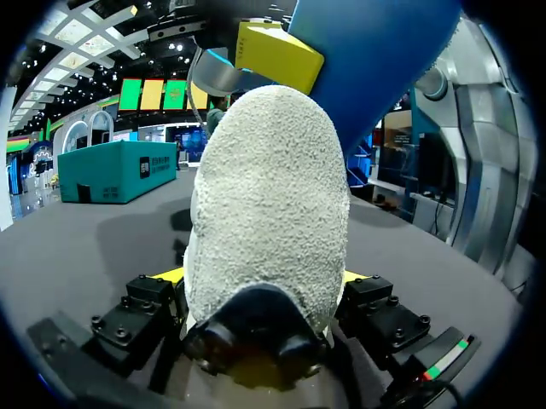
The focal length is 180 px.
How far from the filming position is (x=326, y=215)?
0.06 m

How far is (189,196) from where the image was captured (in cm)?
41.1

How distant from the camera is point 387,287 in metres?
0.07

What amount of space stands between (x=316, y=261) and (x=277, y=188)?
28 millimetres

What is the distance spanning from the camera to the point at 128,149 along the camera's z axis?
30.2cm

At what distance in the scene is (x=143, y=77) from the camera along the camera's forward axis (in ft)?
12.05

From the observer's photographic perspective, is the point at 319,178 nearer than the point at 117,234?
Yes

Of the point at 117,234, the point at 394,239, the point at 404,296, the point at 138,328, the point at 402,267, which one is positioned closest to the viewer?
the point at 138,328

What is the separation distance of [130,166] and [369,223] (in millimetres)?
515

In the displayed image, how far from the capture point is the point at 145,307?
0.172ft

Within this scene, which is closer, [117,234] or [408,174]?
[117,234]

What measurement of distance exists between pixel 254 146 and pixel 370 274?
17.2 cm

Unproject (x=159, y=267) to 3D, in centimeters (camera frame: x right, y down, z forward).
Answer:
(-10.5, 6.3, 14.7)

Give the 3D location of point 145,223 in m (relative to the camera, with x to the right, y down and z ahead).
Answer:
(-0.190, 0.033, 0.239)

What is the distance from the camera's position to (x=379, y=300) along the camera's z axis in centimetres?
6.3

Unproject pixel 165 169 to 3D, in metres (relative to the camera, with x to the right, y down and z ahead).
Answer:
(-0.338, -0.112, 0.539)

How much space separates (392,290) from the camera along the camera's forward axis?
12.3 cm

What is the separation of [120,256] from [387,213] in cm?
49.8

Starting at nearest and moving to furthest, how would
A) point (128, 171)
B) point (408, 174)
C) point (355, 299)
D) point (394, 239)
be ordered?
1. point (355, 299)
2. point (394, 239)
3. point (128, 171)
4. point (408, 174)

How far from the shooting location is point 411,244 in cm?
20.6

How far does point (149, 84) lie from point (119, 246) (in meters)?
6.42

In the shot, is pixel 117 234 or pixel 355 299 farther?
pixel 117 234

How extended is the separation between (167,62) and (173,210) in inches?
255.68
